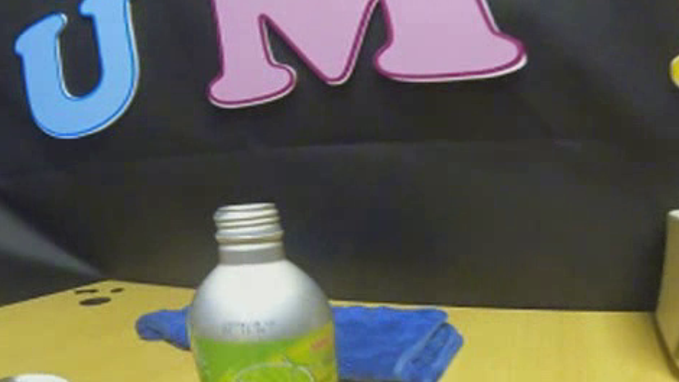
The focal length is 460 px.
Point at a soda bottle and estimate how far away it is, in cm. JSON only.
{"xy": [266, 359], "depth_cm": 17.8}
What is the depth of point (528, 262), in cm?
46.6
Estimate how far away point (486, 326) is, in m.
0.457
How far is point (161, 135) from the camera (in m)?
0.599
